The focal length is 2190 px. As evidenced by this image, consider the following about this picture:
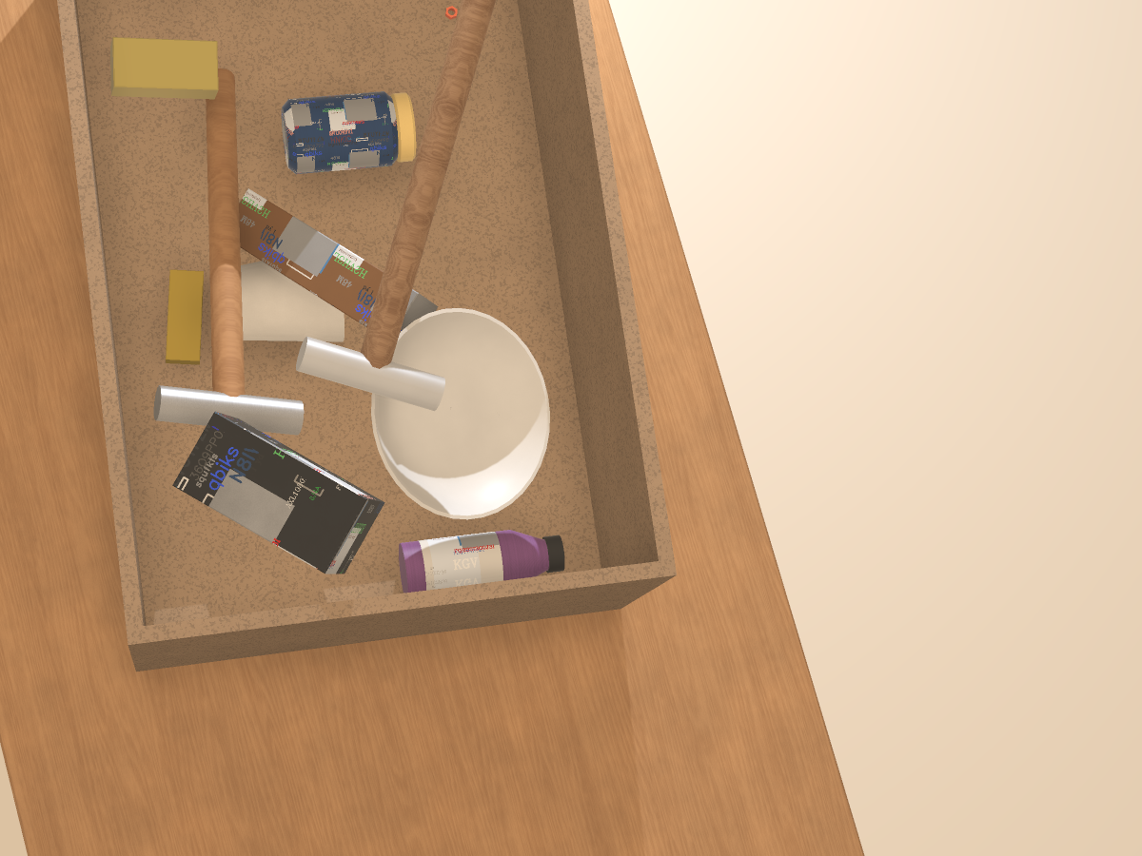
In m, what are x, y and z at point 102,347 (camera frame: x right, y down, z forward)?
(-0.338, -0.058, 1.578)

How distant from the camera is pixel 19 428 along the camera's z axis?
177.5 cm

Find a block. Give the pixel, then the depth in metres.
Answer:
[185, 317], 1.797 metres

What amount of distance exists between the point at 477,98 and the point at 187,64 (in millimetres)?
259

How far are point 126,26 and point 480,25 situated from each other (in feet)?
1.21

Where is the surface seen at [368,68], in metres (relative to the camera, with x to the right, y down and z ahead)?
(-0.174, -0.310, 1.881)

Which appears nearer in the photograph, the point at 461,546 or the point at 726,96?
the point at 461,546

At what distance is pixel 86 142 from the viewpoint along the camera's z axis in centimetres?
160.5

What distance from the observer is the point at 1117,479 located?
8.530 feet

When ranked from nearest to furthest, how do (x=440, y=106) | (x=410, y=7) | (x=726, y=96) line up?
(x=440, y=106) < (x=410, y=7) < (x=726, y=96)

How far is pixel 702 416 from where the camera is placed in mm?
1874

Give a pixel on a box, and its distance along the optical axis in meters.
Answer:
(278, 494), 1.576 meters

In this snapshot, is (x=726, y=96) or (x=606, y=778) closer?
(x=606, y=778)

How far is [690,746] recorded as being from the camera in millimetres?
1816

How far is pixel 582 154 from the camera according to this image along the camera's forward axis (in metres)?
1.72

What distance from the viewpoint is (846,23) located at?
2.66 m

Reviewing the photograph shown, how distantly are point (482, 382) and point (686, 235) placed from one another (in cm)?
85.6

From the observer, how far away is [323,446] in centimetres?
181.1

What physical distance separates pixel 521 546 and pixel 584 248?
247 mm
